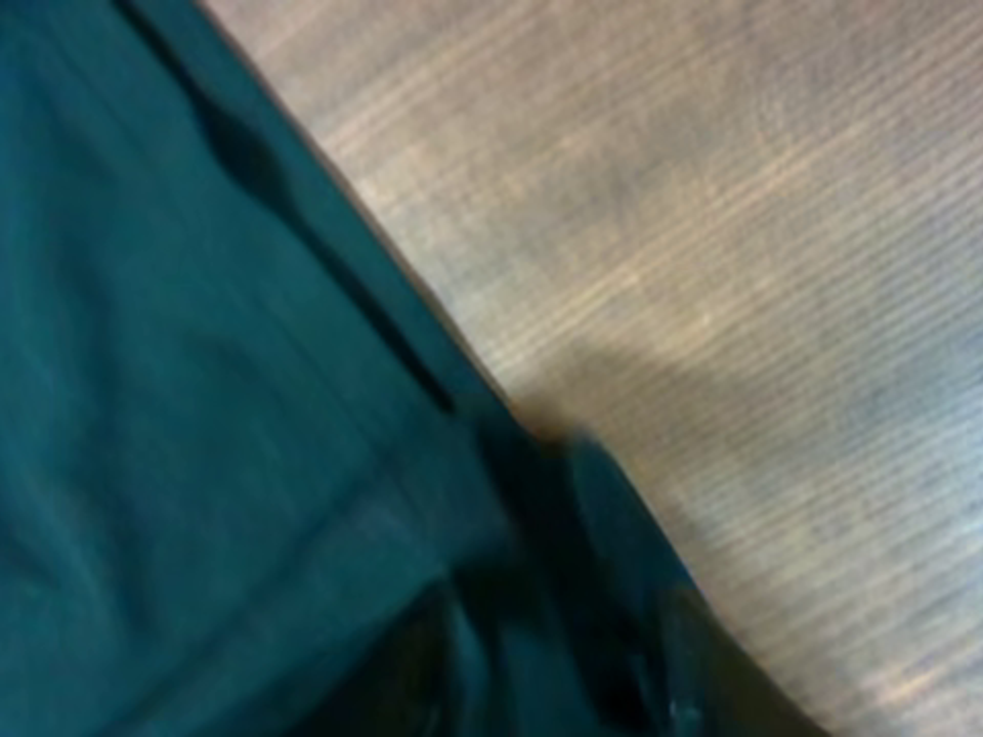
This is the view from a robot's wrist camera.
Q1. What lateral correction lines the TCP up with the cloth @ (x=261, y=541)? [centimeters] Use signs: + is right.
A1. -6.1

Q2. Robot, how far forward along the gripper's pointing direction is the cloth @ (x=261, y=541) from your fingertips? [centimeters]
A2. 3.3

